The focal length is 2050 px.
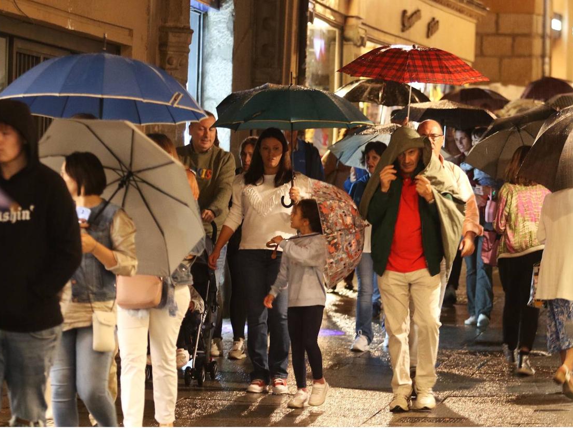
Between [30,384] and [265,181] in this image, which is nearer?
[30,384]

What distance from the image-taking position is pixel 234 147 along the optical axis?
2634 centimetres

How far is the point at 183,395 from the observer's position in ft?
51.8

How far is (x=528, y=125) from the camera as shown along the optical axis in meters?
21.6

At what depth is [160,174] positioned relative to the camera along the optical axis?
1176 cm

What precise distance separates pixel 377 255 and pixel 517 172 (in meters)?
4.04

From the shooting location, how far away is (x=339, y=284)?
101 ft

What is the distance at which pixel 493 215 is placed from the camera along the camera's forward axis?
22851mm

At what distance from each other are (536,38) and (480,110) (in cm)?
3501

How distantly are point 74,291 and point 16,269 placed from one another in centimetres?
117

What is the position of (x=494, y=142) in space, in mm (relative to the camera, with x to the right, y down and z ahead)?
(2185, -762, 21564)

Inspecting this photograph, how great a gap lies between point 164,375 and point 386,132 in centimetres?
941

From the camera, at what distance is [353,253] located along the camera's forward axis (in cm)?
1543

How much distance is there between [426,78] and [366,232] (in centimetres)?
329

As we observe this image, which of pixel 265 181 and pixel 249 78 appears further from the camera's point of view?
pixel 249 78

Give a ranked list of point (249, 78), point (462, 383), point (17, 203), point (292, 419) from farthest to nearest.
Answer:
point (249, 78) > point (462, 383) > point (292, 419) > point (17, 203)

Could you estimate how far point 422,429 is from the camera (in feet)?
45.6

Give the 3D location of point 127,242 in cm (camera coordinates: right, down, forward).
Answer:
(-87, 15, 1119)

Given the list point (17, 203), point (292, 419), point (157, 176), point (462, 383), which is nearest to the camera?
point (17, 203)

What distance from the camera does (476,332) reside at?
22.9 metres

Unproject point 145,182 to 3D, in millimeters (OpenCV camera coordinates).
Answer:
(-820, -187, 11875)

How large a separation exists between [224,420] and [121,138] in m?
3.23

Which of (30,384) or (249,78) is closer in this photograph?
(30,384)
